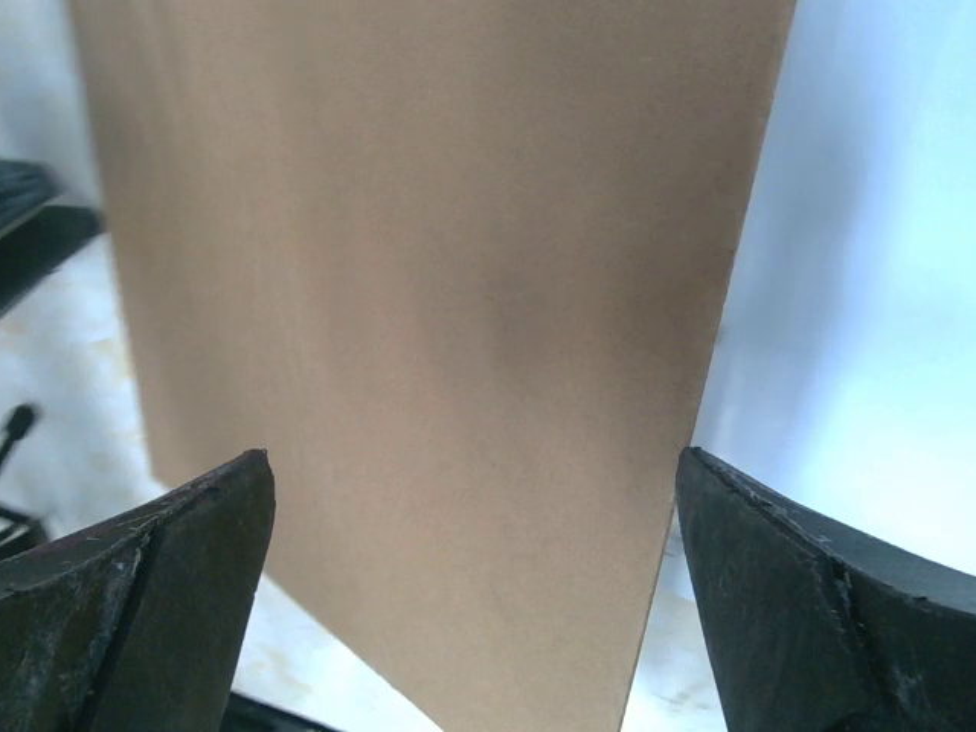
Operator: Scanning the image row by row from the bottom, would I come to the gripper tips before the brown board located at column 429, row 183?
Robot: yes
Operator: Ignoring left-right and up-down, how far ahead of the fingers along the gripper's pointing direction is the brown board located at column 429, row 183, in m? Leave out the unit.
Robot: 0.098
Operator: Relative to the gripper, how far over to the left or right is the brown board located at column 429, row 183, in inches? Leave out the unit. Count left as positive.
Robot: 0.6
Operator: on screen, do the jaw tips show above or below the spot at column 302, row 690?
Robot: above
